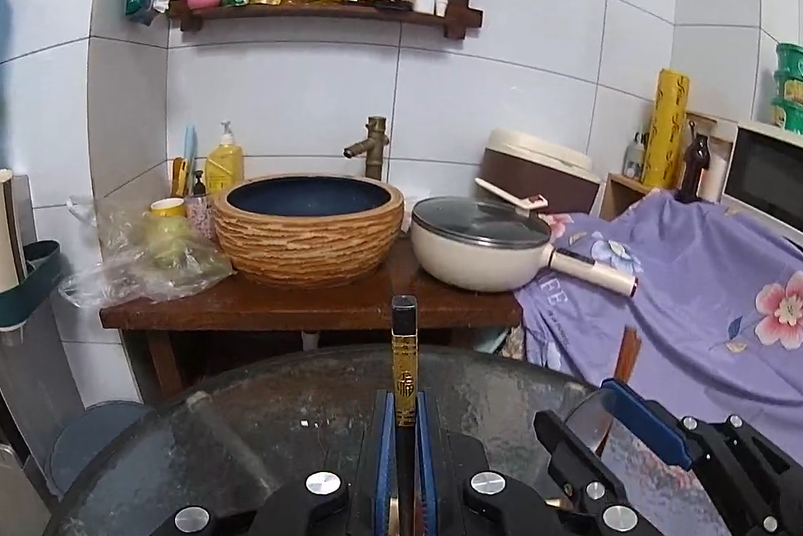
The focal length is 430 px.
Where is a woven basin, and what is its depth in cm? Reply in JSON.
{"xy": [287, 229], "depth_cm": 67.0}
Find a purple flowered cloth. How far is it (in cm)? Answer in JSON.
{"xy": [746, 327], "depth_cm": 66.6}
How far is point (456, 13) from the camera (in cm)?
87.1
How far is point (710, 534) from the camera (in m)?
0.331
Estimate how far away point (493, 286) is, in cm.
79.0
